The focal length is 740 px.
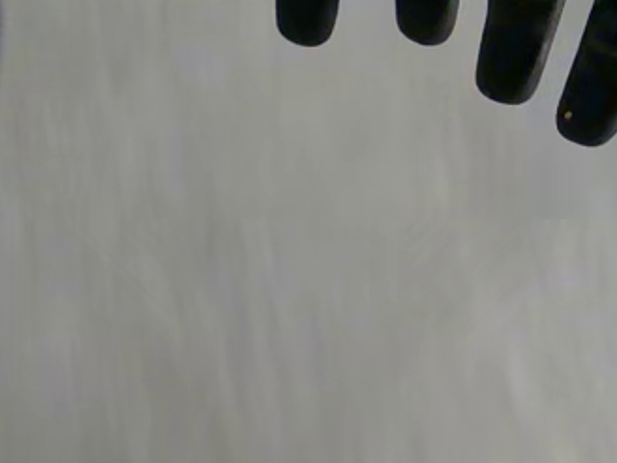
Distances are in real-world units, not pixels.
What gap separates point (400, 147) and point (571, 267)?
29.6cm

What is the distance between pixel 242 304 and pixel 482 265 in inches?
11.44

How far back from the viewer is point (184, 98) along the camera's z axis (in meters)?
0.648

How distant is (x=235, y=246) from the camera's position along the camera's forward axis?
0.696 m

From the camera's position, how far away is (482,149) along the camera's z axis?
31.72 inches

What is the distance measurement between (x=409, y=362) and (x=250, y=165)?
29.5 centimetres

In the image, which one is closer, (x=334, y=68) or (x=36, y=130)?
(x=36, y=130)

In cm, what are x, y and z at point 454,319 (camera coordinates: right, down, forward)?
(16.5, 10.0, 83.5)

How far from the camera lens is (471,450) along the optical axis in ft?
2.919

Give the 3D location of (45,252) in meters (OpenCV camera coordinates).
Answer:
(-0.221, 0.018, 0.616)

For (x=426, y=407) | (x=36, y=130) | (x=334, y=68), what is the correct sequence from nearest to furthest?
(x=36, y=130) < (x=334, y=68) < (x=426, y=407)

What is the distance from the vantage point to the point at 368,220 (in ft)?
2.487

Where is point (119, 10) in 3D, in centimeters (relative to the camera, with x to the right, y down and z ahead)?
(-15.3, -17.8, 60.9)

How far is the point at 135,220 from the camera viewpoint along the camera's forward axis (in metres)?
0.648

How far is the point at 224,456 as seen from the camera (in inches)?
28.83

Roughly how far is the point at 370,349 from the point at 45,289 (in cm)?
34.5

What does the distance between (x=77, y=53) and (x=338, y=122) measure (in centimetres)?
24.8

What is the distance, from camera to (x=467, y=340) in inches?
33.45

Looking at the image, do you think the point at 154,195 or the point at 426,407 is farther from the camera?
the point at 426,407

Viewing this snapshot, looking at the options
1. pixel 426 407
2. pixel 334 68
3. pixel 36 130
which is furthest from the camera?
pixel 426 407

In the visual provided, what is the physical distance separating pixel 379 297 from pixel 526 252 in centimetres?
19.9

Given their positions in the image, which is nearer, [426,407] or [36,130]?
[36,130]

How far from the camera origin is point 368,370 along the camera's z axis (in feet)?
2.607
